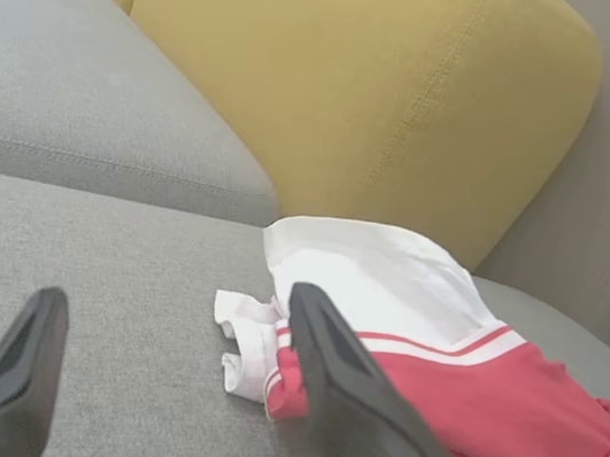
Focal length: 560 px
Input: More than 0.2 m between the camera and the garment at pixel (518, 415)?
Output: yes
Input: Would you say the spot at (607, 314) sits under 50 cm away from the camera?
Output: no
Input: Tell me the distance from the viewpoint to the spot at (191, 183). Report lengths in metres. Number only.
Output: 0.647
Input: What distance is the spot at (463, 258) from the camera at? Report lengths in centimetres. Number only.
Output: 88.1
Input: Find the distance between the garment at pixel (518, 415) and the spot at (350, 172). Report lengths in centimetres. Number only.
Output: 48.8
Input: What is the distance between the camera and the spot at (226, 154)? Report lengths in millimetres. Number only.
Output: 730
